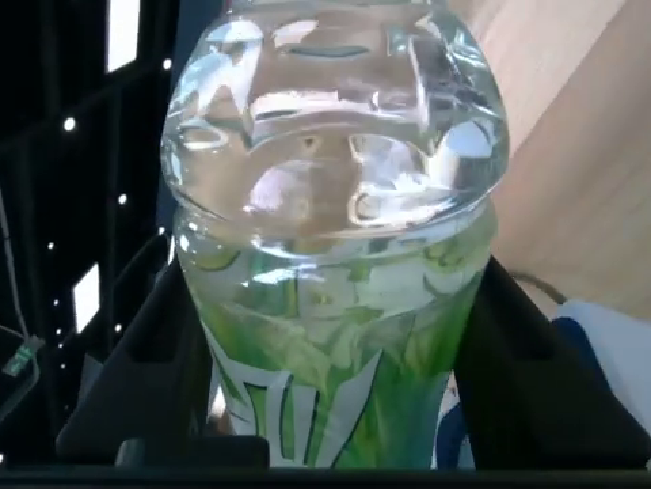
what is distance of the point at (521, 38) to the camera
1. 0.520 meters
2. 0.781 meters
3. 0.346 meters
3. 0.346 meters
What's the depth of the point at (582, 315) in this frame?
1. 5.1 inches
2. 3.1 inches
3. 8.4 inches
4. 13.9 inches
1. 5.1 inches
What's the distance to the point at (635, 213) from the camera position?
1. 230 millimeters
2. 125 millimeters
1. 230 millimeters
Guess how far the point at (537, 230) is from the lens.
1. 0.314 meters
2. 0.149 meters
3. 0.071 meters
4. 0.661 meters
1. 0.314 meters
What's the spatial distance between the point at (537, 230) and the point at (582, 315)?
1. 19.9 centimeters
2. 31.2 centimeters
1. 19.9 centimeters
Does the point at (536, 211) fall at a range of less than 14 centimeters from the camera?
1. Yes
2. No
2. No
